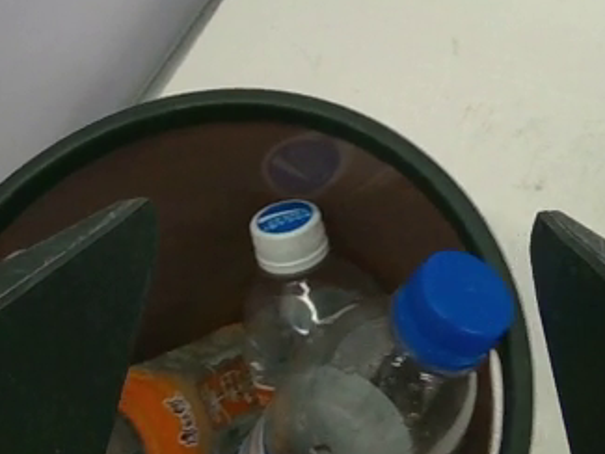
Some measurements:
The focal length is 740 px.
If you nudge a selection box from the blue-capped bottle near (362, 428) to the blue cap near (453, 309) on this image using arrow keys, do you press right or left?
right
In a Cartesian frame with y pointing up over the image, would subtracting the y of the blue cap near (453, 309) from the y of the blue-capped bottle near (362, 428) give a positive or negative number?
negative
If someone at the camera is told to take the rightmost of the two, which do they pick, the blue-capped bottle near (362, 428) or the blue cap near (453, 309)?
the blue cap
